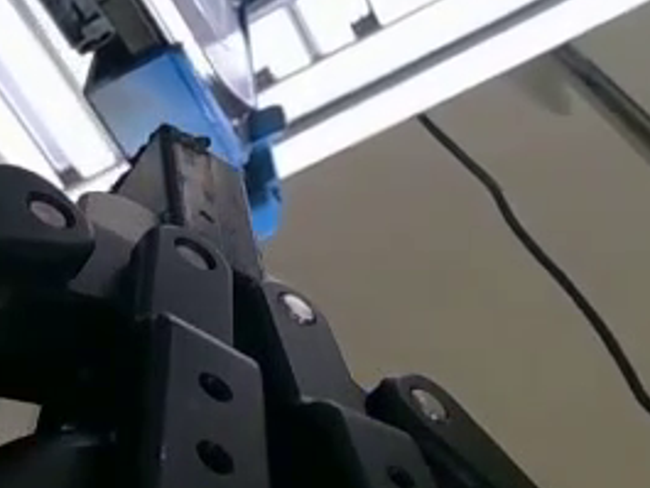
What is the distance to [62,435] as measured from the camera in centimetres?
8.8

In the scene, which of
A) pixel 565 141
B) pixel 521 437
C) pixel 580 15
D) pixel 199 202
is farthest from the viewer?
pixel 521 437

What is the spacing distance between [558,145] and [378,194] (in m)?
0.256

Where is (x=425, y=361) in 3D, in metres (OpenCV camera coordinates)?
(0.158, 0.192, 1.651)

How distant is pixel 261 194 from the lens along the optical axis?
187 mm

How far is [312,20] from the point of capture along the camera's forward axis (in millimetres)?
348

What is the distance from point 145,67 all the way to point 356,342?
4.774 ft

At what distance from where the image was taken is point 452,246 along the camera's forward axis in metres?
1.514

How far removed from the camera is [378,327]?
5.220 feet

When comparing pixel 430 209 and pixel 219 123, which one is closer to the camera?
pixel 219 123

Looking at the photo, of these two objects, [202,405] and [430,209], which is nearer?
[202,405]

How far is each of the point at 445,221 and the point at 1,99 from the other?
1.172m

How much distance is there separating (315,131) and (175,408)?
0.290 meters

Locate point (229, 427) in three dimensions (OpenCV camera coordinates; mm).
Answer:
(-9, 17, 89)

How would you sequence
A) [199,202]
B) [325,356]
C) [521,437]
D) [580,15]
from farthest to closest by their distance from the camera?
[521,437], [580,15], [199,202], [325,356]

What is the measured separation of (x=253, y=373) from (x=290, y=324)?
2.1cm

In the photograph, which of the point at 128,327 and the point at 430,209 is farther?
the point at 430,209

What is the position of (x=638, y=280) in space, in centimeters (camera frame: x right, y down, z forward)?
(47.2, 5.5, 159.4)

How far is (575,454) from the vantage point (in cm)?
179.7

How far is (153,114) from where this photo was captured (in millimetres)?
177

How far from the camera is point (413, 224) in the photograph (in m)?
1.476

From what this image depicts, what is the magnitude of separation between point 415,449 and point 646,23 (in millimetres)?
1317

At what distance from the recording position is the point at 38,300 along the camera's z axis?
0.342ft
